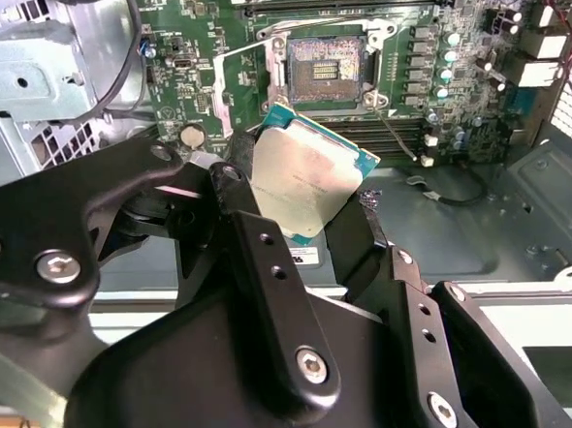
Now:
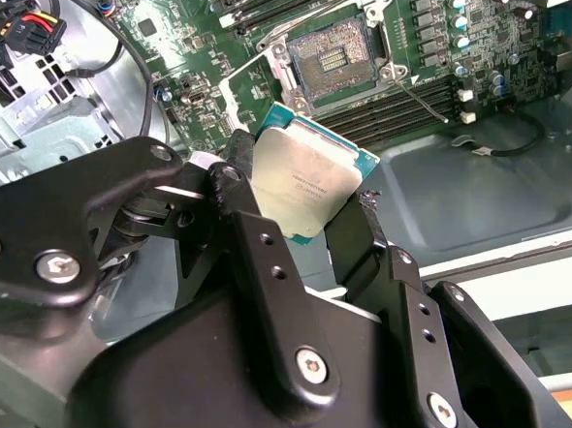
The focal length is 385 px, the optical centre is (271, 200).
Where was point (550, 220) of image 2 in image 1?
[477, 271]
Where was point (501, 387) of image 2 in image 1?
on the gripper
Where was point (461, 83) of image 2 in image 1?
[431, 129]
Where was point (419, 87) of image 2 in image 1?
[393, 121]
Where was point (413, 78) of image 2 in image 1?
[390, 111]
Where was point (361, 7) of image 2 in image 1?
[365, 30]
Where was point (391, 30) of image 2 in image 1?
[385, 61]
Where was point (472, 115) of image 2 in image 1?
[430, 160]
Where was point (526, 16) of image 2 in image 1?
[499, 88]
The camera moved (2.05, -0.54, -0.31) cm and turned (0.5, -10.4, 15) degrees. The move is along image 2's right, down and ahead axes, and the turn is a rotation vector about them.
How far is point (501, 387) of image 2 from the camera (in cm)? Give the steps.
Match in image 1: it moves with the camera, so can't triangulate
Estimated depth ≈ 8.8 cm
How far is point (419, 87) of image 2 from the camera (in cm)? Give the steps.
Match in image 1: (393, 121)
Lens distortion: small
With the camera's turn undone = (393, 121) rotated by (-0.5, 10.4, -15) degrees = (447, 78)
Shift in x = 447 − 419 = 28 px
Pixels from centre = 447 − 271 = 176 px
Depth = (focal length × move right − pixels from centre × move ahead) ÷ shift = (385 × 2.05 − 176 × (-0.31)) ÷ 28 = (789.25 − (-54.56)) ÷ 28 = 843.81 ÷ 28 = 30.1 cm
